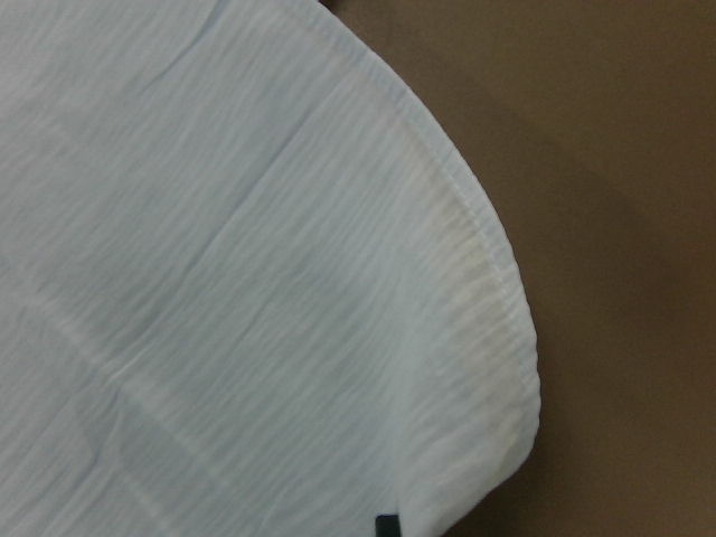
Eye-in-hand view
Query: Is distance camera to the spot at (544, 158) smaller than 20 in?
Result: Yes.
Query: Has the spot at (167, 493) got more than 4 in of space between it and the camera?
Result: Yes.
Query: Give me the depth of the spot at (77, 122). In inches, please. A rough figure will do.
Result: ~8 in.
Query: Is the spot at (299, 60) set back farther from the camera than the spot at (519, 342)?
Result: Yes.
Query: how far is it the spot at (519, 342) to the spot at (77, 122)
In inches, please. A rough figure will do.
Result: ~8 in.
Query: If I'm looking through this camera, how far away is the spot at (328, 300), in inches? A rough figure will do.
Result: ~8 in.
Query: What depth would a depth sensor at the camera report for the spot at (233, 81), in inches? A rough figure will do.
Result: ~8 in.
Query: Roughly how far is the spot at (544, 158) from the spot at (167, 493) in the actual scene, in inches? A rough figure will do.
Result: ~7 in.
